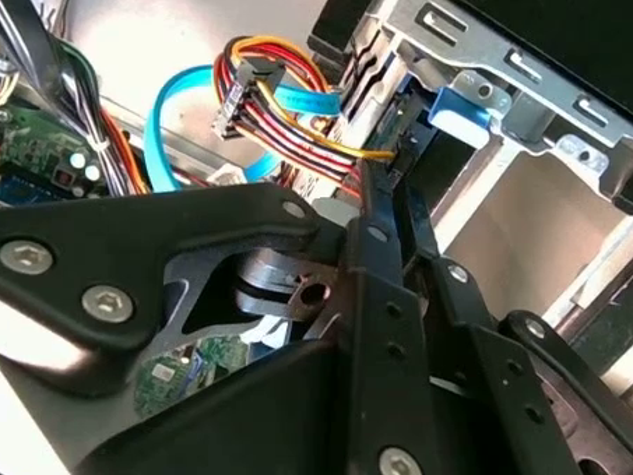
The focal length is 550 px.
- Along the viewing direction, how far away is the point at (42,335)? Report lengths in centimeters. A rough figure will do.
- About 7 cm
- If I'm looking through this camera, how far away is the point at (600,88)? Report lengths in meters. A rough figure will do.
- About 0.13 m
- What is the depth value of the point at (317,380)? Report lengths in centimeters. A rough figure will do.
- About 8 cm
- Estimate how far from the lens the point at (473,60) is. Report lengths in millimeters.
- About 131 mm
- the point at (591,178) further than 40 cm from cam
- Nope
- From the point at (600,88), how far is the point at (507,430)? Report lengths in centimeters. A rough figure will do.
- About 9 cm
